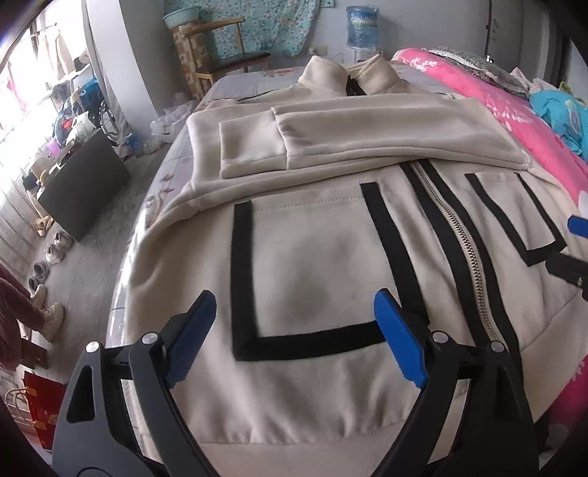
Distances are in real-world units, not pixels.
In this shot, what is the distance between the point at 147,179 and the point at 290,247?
128.5 centimetres

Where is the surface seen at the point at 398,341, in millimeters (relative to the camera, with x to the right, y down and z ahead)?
(42, 44, 79)

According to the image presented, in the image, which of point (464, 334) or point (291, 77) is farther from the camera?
point (291, 77)

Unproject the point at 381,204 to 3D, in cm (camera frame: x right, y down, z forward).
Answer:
(6.7, -2.4, 16.8)

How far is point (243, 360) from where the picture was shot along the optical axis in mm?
112

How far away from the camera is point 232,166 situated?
18.9 centimetres

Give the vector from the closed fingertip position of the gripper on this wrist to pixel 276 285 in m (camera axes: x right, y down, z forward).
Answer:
(-0.012, -0.003, 0.008)

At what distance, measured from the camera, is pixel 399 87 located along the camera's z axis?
0.986 feet

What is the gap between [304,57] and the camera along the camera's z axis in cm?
144.0

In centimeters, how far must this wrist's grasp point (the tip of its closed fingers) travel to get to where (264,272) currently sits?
2.6

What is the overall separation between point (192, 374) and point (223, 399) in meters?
0.02

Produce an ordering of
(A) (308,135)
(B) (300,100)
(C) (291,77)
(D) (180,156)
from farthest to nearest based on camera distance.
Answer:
(C) (291,77)
(B) (300,100)
(D) (180,156)
(A) (308,135)

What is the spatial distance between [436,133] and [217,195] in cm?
24.7

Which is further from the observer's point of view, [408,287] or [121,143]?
[121,143]

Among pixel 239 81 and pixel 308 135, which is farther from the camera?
pixel 239 81

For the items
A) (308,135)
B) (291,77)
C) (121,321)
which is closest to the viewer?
(121,321)

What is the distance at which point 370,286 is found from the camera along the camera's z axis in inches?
5.18

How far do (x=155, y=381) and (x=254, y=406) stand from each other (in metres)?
0.07

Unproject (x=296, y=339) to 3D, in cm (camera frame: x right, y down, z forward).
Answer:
(0.1, 5.9, 11.8)

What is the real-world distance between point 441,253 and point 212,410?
17.8 centimetres

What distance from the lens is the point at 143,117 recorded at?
3.858ft

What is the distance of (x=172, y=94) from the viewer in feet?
4.23

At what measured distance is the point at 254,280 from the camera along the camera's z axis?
0.464ft

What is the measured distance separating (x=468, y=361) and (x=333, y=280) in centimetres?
9.4

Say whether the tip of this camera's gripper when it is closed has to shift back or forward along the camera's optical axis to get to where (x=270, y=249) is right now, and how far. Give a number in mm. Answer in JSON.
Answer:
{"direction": "forward", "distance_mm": 24}

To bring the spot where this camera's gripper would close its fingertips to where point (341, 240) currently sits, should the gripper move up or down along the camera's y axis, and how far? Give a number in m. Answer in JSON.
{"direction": "up", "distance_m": 0.030}

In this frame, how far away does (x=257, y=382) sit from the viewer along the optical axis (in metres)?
0.10
